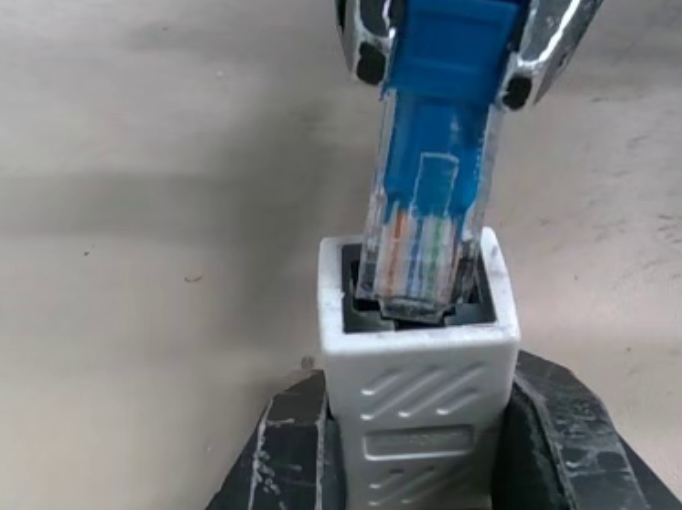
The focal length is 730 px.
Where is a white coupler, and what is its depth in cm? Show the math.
Location: (419, 392)
Edges: (326, 377), (514, 367)
Apparent size = sqrt((514 - 326)**2 + (377 - 367)**2) = 188 px
True size ~ 2.0 cm
Distance from the camera = focal length * true size / apparent size = 730 * 2.0 / 188 = 7.8 cm
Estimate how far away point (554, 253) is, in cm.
12.2
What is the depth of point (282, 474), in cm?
7.1
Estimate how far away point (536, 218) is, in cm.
12.8
